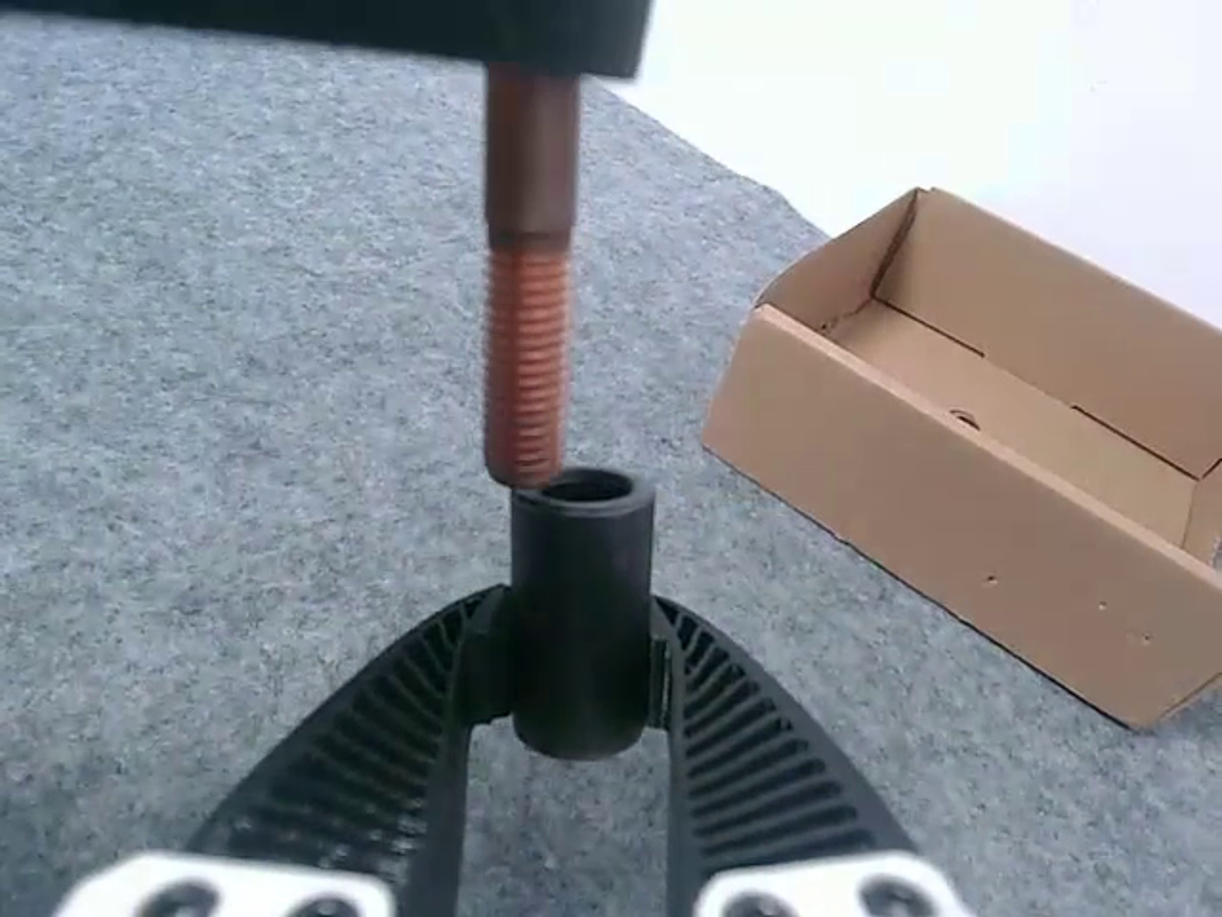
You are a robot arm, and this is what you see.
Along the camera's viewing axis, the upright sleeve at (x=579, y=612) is 118 mm out.
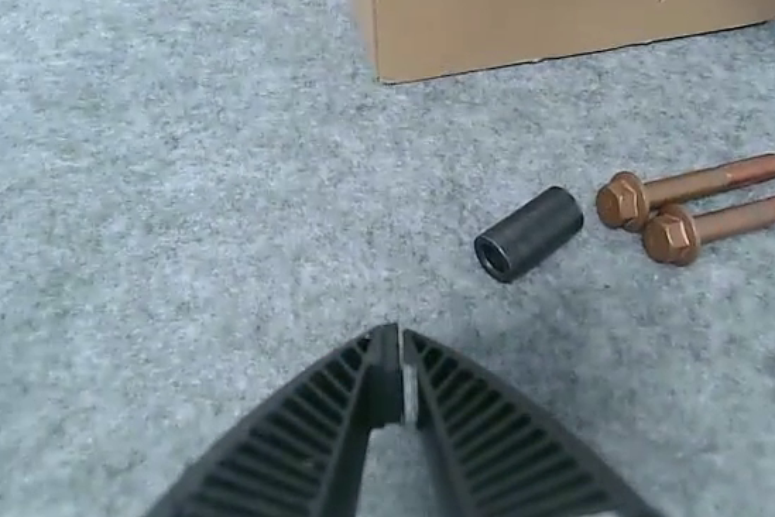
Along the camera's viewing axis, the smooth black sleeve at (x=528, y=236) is 201 mm out.
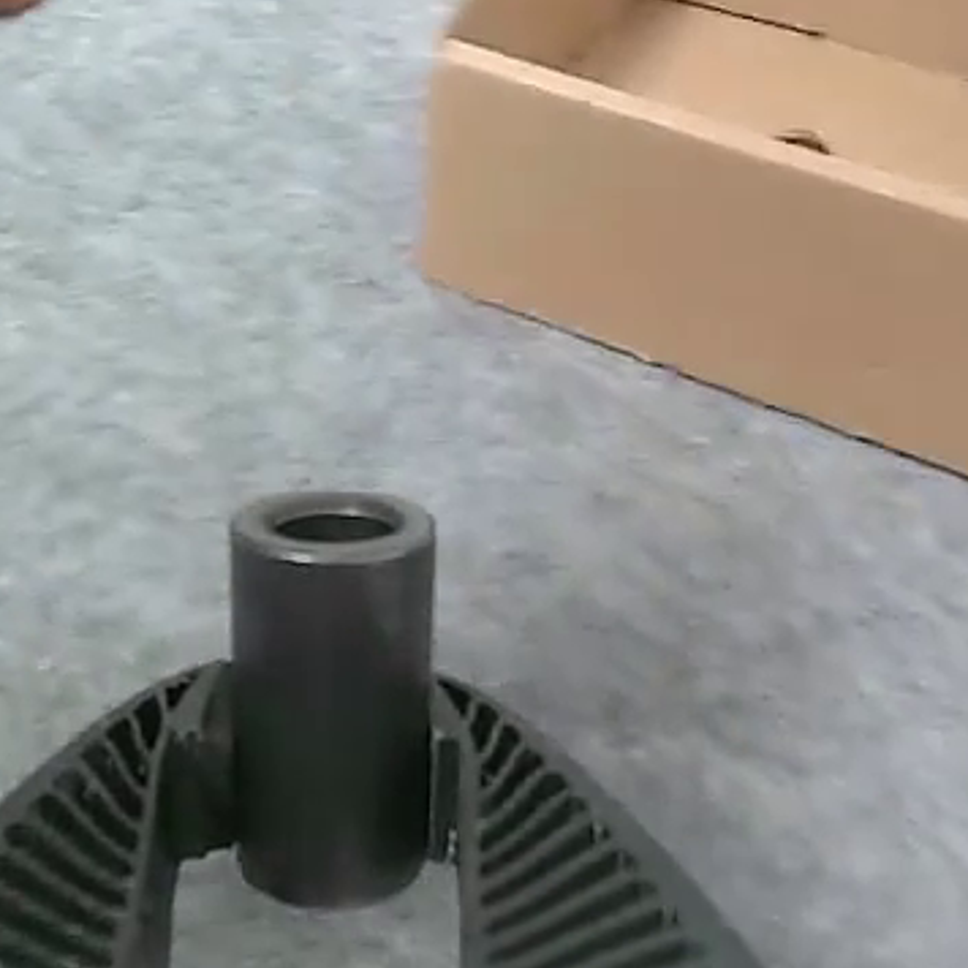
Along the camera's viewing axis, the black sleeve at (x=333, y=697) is 119 mm out.
